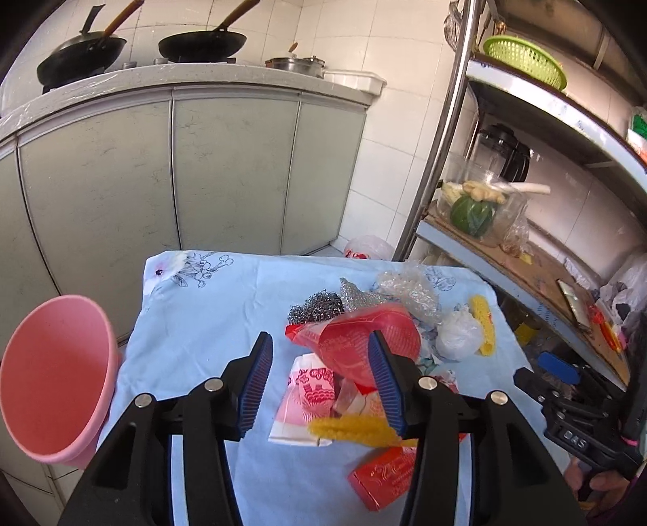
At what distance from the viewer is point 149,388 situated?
0.170 m

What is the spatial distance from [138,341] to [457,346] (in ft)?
1.137

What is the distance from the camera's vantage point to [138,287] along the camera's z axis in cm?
57.0

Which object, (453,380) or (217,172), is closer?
(453,380)

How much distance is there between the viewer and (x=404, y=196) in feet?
3.066

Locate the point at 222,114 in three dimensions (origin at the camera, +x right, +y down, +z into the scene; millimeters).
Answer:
(-248, -401, 494)

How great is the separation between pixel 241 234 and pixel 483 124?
887 millimetres

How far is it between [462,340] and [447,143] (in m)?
0.396

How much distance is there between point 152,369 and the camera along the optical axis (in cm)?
18.5

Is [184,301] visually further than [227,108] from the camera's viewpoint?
No

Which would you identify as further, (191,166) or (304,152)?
(304,152)

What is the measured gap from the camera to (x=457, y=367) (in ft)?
0.845

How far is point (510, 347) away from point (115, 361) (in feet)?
1.616

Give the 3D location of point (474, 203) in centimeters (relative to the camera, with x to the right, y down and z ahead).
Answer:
(31.8, -14.9, 43.3)

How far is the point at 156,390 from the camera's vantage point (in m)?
0.172

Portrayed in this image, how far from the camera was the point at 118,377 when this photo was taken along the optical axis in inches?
6.35

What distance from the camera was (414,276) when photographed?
0.310 metres

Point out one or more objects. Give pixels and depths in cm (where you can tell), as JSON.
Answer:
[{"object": "red plastic bag", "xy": [352, 344], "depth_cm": 16.9}, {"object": "pink bin", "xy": [53, 380]}]
